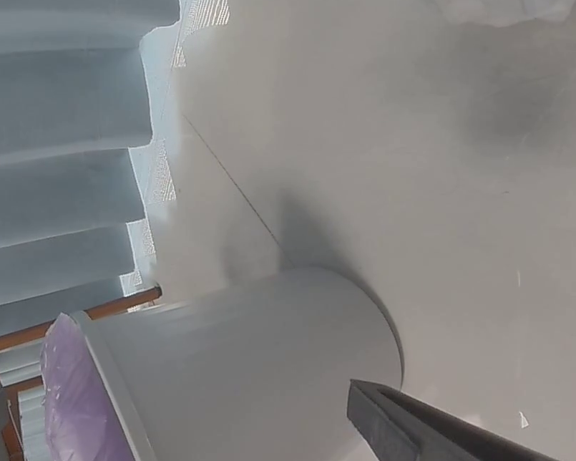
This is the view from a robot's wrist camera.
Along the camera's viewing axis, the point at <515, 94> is 22 cm out.
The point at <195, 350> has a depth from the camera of 23 cm.
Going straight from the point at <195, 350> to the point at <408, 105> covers 23 cm.
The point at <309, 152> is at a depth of 36 cm.
